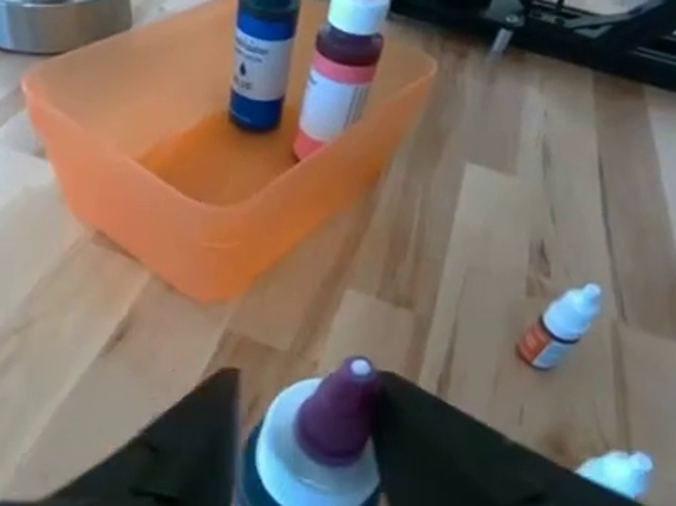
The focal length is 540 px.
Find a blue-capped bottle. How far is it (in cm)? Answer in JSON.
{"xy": [270, 67], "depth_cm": 31.6}
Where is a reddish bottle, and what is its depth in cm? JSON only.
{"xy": [348, 35], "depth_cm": 27.4}
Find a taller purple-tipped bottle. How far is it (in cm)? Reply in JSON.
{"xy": [307, 490], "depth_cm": 11.2}
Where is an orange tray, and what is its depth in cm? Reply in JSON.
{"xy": [137, 102], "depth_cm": 30.6}
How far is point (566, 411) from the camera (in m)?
0.242
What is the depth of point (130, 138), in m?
0.316
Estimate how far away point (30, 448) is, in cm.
20.3
